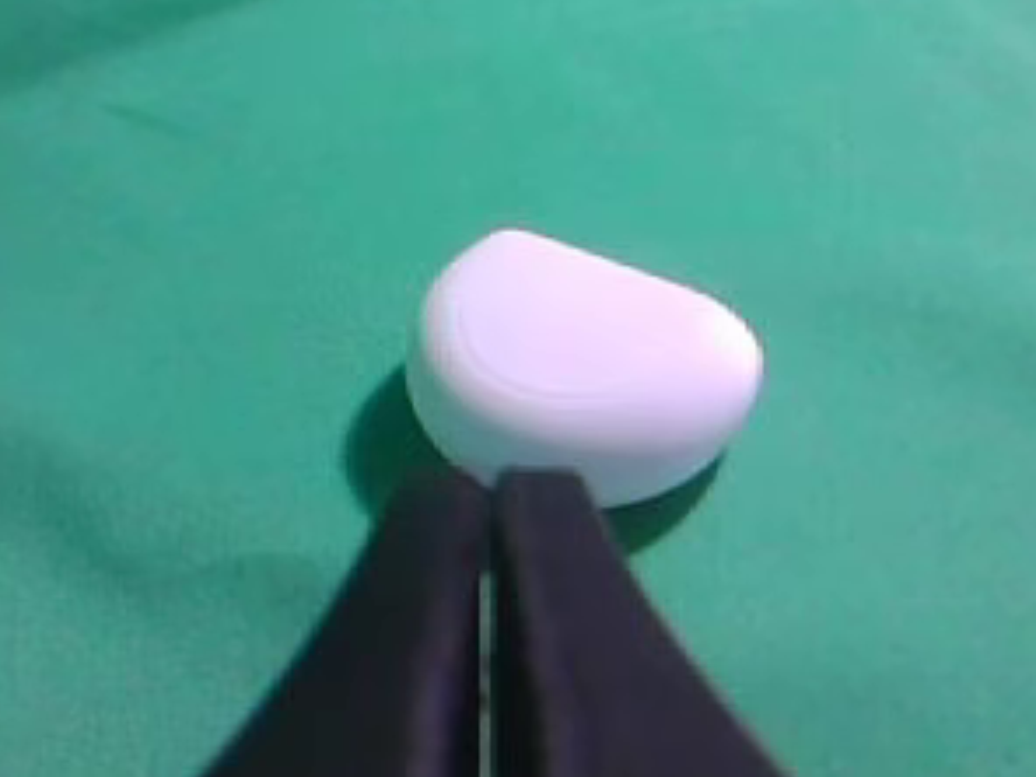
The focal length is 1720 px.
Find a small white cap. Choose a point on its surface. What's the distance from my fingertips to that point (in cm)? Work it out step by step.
Where the fingertips would meet: pixel (494, 602), depth ~ 12.0 cm
Small white cap: pixel (582, 365), depth ~ 26.9 cm
Ahead = object depth - fingertip depth = 26.9 - 12.0 = 14.9 cm
Right of the fingertips ~ 1.7 cm
Down from the fingertips ~ 0.2 cm
Straight-line distance = sqrt(ahead**2 + right**2 + down**2) = sqrt(14.9**2 + 1.7**2 + 0.2**2) = 15.0 cm
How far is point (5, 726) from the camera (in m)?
0.267
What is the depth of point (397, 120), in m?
0.360
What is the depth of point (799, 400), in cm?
29.3
